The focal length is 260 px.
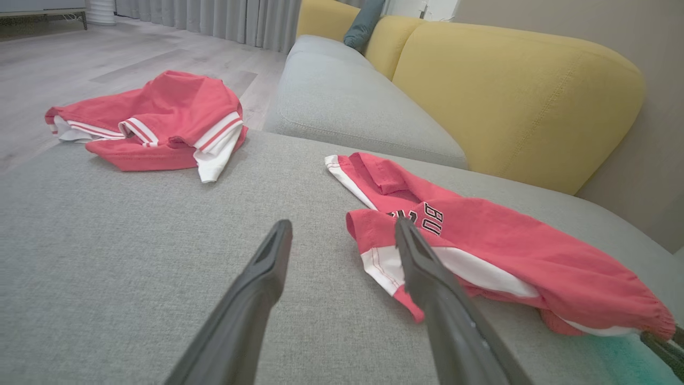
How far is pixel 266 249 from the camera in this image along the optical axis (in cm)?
8.9

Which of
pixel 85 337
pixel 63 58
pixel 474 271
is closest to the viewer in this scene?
pixel 85 337

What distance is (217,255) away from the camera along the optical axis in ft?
0.689

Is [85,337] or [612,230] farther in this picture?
[612,230]

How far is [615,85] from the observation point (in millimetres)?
560

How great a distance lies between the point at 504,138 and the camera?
67.8 cm

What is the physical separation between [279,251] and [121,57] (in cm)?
240.1

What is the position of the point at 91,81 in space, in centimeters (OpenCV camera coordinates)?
(-130.5, -63.8, 129.0)

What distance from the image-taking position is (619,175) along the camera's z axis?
0.670 meters

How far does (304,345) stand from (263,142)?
12.06 inches

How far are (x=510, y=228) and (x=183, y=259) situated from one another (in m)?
0.315

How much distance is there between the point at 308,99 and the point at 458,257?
23.89 inches

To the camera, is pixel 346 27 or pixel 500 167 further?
pixel 346 27

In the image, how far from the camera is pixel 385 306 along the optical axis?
8.30 inches

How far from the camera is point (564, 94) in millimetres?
573

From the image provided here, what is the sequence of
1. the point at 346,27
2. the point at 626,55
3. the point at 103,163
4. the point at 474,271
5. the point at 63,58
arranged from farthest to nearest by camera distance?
the point at 346,27, the point at 63,58, the point at 626,55, the point at 103,163, the point at 474,271

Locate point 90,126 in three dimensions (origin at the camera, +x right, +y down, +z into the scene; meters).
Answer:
(-0.311, -0.096, 0.308)

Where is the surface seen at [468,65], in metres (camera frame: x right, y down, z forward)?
(0.431, -0.470, 0.872)

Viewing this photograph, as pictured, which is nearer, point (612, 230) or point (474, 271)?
point (474, 271)

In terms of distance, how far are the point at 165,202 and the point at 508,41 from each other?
3.095 feet

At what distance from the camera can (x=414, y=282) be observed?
8.2 cm

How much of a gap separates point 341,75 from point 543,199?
0.810m

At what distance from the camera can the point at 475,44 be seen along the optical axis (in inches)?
33.89
